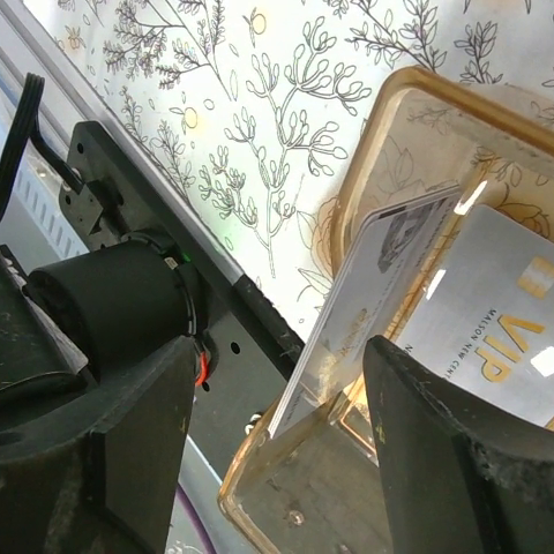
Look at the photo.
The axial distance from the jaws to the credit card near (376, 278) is 1 centimetre.
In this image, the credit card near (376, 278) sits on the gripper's right.
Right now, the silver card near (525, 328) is 8 centimetres from the gripper tips.
